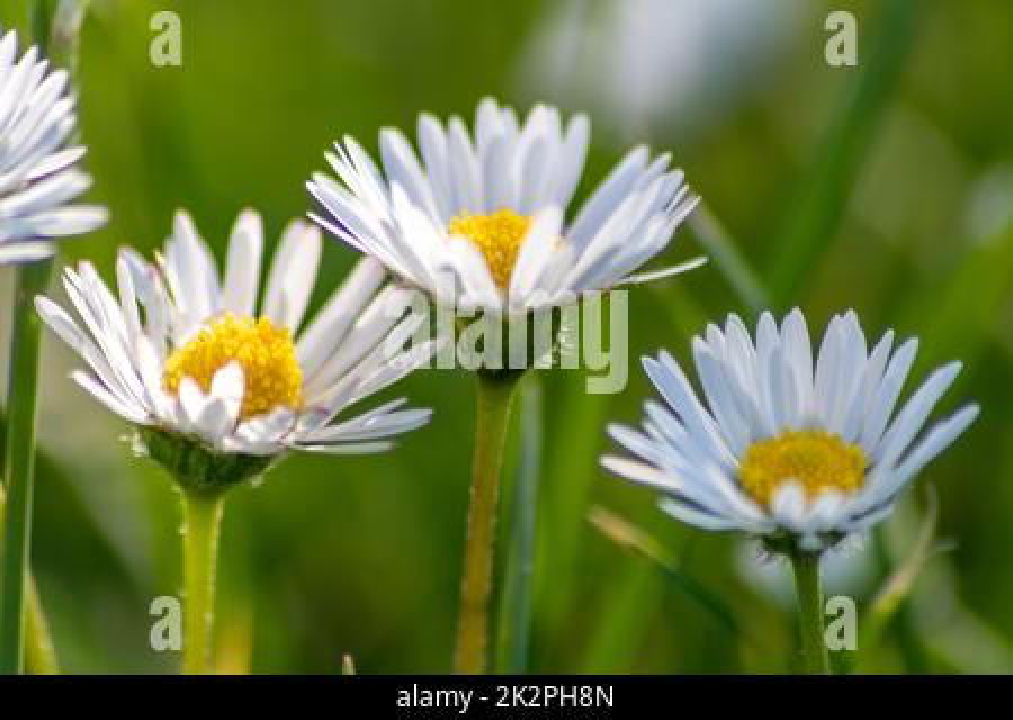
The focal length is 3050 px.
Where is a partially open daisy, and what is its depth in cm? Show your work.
Pixel: (239, 347)
Opposite edges: (41, 311), (424, 361)
Size in pixels = √((424 - 41)² + (361 - 311)²) = 386 px
Actual size ≈ 2.2 cm
Distance from the camera = focal length × actual size / size in pixels = 3050 × 2.2 / 386 = 17.4 cm
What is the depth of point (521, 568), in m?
0.190
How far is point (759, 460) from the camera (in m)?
0.170
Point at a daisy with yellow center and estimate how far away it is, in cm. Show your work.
Pixel: (498, 257)
Opposite edges: (476, 671), (507, 109)
Size in pixels = √((507 - 476)² + (671 - 109)²) = 563 px
Actual size ≈ 3.2 cm
Distance from the camera = focal length × actual size / size in pixels = 3050 × 3.2 / 563 = 17.3 cm
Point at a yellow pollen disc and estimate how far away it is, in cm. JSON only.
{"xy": [248, 354], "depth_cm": 17.6}
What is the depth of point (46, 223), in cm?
15.5
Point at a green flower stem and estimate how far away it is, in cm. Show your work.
Pixel: (482, 520)
Opposite edges: (469, 673), (496, 374)
Size in pixels = √((496 - 469)² + (673 - 374)²) = 300 px
Actual size ≈ 1.7 cm
Distance from the camera = focal length × actual size / size in pixels = 3050 × 1.7 / 300 = 17.3 cm
